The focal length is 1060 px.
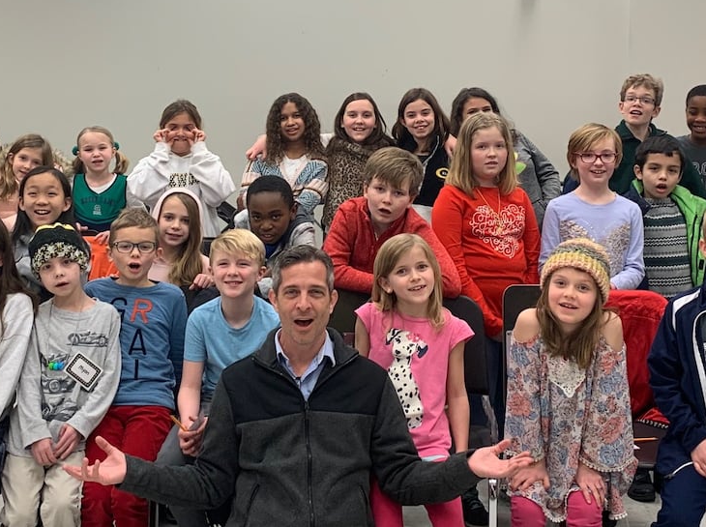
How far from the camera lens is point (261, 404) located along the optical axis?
9.59ft

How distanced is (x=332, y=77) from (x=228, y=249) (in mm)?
5051

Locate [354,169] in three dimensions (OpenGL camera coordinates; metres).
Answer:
(0.00, 0.43, -4.81)

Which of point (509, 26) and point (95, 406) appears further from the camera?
point (509, 26)

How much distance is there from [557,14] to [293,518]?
601 centimetres

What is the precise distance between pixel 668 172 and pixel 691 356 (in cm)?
123

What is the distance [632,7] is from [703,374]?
5.13m

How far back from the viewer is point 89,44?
8.21 metres

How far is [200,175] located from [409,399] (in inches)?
86.0

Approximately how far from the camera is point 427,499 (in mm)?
2867

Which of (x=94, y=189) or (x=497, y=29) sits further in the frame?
(x=497, y=29)

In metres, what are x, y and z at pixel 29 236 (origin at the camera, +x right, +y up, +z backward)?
(-1.29, 0.11, -4.13)

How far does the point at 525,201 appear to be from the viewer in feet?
13.5

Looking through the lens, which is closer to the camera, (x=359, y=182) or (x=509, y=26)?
(x=359, y=182)

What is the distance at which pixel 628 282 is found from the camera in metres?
3.96

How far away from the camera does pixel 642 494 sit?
431 cm

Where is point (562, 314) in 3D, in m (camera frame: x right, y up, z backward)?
(0.60, -0.14, -3.11)

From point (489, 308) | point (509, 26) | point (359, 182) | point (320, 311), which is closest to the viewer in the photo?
point (320, 311)

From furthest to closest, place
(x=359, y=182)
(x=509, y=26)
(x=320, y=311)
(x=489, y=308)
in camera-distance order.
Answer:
(x=509, y=26)
(x=359, y=182)
(x=489, y=308)
(x=320, y=311)

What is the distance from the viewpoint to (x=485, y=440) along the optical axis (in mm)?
3442

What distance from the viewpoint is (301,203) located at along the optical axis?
4.67 metres

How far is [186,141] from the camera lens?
5031 mm

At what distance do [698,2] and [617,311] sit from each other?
16.1 ft
